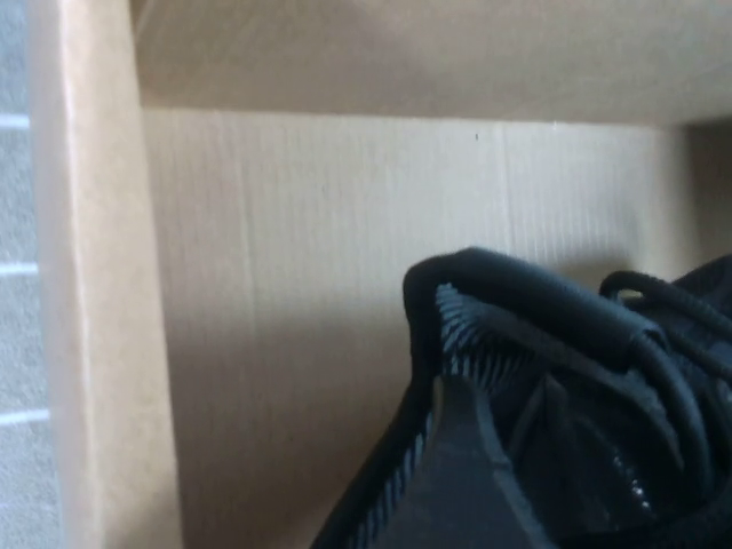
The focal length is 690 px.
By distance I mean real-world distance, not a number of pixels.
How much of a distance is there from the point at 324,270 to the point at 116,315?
0.140 m

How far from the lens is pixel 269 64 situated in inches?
7.00

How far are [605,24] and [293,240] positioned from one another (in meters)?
0.106

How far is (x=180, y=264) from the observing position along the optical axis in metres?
0.203

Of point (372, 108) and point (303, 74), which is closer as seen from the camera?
point (303, 74)

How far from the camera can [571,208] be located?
265 millimetres

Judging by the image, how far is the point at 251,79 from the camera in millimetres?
187

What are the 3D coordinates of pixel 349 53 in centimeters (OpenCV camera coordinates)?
(-0.3, -6.0, 17.6)

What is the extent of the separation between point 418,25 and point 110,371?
0.116 metres

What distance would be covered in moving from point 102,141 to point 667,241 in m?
0.254

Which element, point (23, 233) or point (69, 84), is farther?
point (23, 233)

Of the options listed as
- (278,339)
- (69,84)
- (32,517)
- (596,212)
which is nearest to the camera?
(69,84)

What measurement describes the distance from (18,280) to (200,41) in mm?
82

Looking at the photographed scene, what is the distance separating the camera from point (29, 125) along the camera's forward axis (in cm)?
18.9

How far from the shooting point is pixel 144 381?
0.084 meters

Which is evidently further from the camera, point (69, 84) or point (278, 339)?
point (278, 339)

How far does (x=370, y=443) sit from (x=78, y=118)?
0.540 feet

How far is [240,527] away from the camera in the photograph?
20.7 cm

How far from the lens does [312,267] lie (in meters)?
0.220

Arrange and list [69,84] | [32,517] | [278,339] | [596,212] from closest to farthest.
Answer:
[69,84], [32,517], [278,339], [596,212]

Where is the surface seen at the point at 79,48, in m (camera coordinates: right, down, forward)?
(-0.033, -0.028, 0.082)

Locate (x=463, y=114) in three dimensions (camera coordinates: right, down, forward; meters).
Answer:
(0.035, -0.061, 0.241)

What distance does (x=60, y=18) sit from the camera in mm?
82
